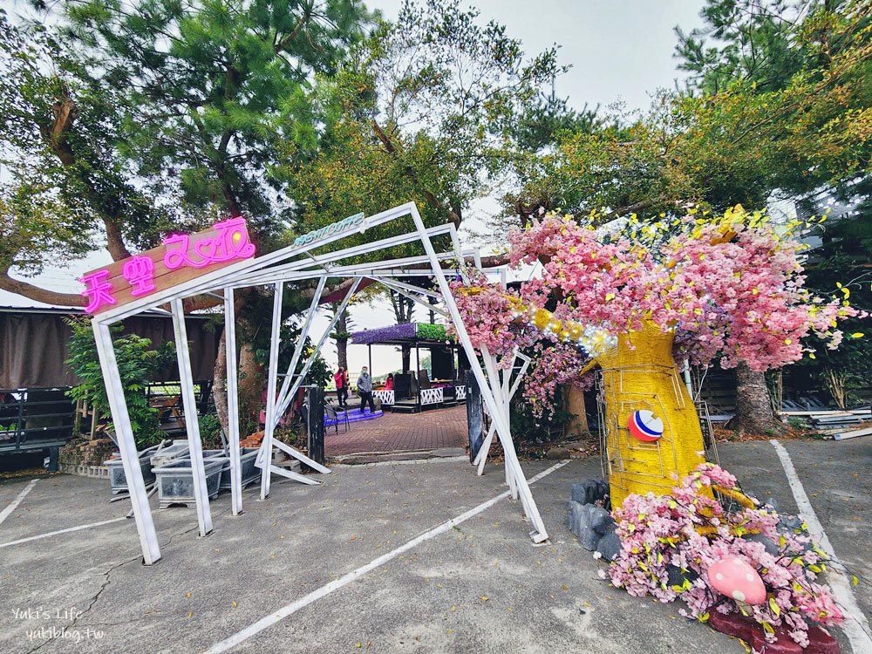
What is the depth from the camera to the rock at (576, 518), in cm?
400.0
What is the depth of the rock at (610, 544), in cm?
335.3
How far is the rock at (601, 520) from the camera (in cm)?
364.8
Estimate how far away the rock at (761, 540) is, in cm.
291.3
